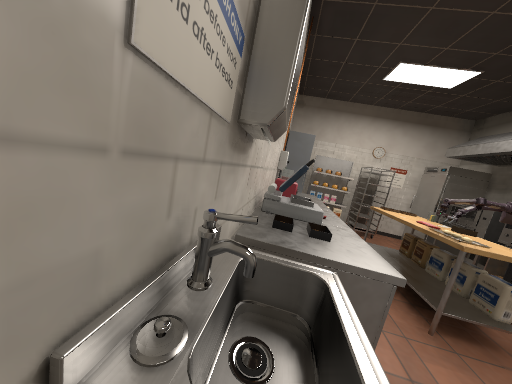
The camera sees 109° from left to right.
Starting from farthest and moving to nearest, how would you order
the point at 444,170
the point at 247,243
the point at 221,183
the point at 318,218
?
1. the point at 444,170
2. the point at 318,218
3. the point at 247,243
4. the point at 221,183

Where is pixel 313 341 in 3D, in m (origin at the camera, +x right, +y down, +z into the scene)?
(0.130, 0.337, 0.417)

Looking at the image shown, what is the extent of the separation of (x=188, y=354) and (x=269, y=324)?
10.67 inches

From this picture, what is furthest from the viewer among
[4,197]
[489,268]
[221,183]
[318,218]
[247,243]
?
[489,268]

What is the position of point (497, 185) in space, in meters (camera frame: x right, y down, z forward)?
(4.837, -0.130, 3.701)

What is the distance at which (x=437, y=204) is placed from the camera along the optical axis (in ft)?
13.299

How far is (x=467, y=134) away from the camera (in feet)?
14.863

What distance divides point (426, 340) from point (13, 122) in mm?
2639

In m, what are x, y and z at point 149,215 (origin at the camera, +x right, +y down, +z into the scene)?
(-0.146, 0.032, 0.254)

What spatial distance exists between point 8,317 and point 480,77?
16.877 ft

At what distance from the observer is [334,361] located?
0.314 meters

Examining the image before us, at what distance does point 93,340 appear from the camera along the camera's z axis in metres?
0.188

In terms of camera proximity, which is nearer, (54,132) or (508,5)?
(54,132)

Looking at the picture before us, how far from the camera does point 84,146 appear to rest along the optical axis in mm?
155

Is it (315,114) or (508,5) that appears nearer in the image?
(508,5)

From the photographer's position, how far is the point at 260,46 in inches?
18.94

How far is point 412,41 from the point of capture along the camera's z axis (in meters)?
2.567

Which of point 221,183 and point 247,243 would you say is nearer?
point 221,183

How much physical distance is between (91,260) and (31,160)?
108mm

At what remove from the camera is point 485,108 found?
386.1cm

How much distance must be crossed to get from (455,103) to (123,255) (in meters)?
6.044

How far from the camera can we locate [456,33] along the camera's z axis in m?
2.312

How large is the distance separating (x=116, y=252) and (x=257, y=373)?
1.078 ft
